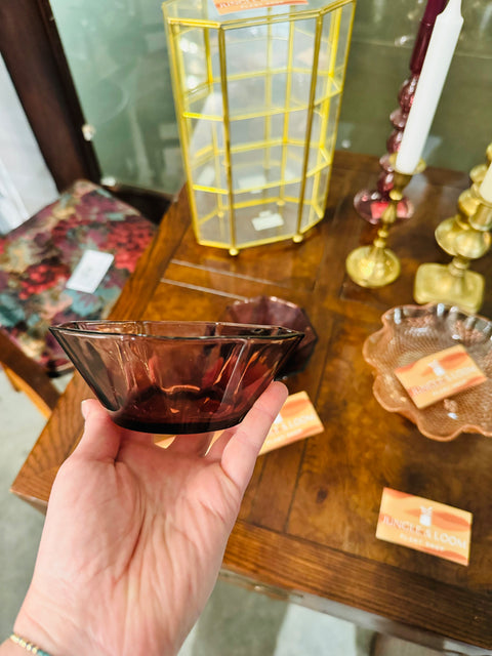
Prompt: I'm curious how long the orange and white label @ column 424, row 526 is. Measure in centimeters.
Response: 7.8 cm

Prompt: Longest visible extent of the brass candlestick @ column 377, row 252 (centimeters)?
Response: 14.6 cm

Prompt: At what distance from the camera does the orange and white label @ column 424, row 526 appear (centimeters)?
Response: 50.7 cm

Prompt: In this picture, how far from the camera is the brass candlestick @ column 377, row 252 (centimeters)?
Response: 64.8 cm

